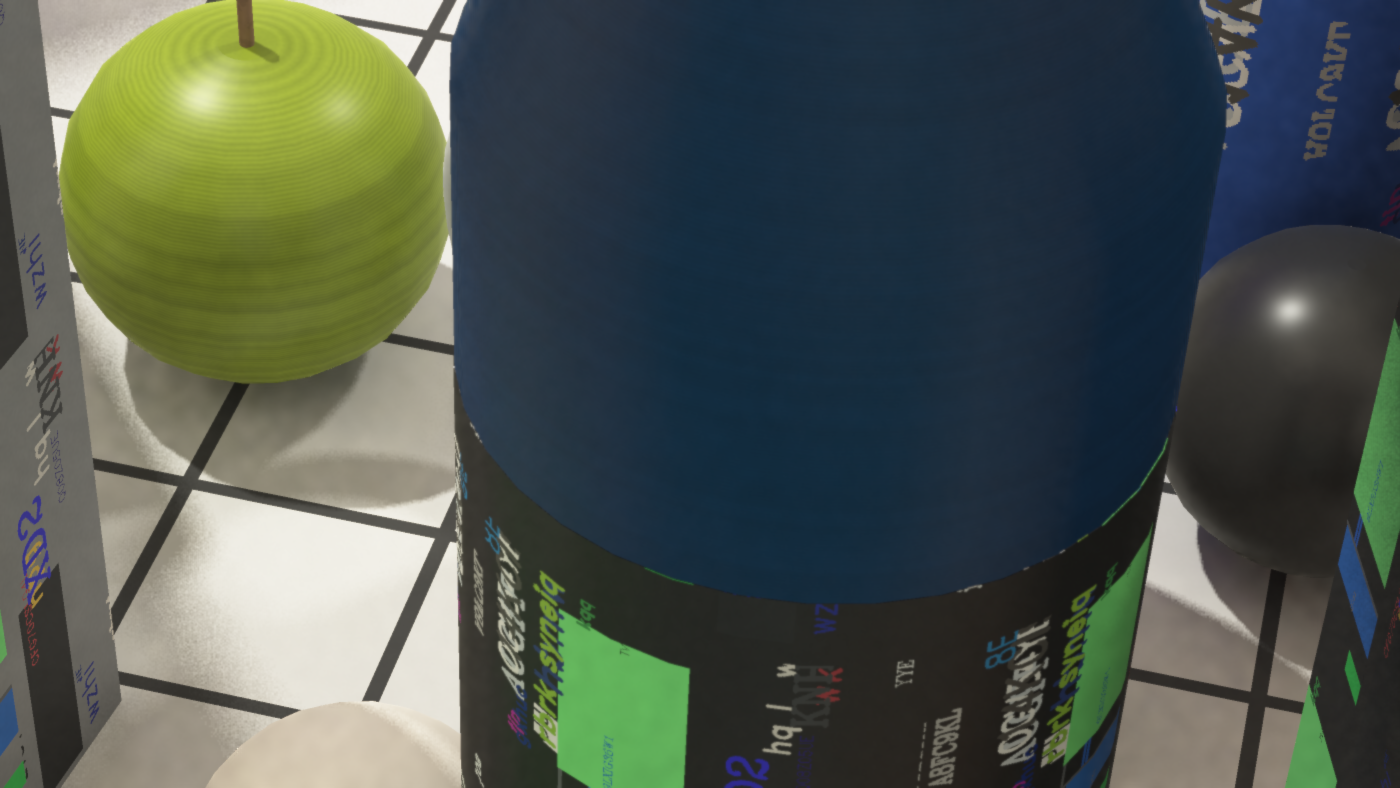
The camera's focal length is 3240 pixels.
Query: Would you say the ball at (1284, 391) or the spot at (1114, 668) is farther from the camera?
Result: The ball at (1284, 391).
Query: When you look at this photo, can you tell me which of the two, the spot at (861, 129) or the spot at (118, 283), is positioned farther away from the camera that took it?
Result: The spot at (118, 283).
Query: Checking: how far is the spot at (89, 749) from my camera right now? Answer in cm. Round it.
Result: About 49 cm.
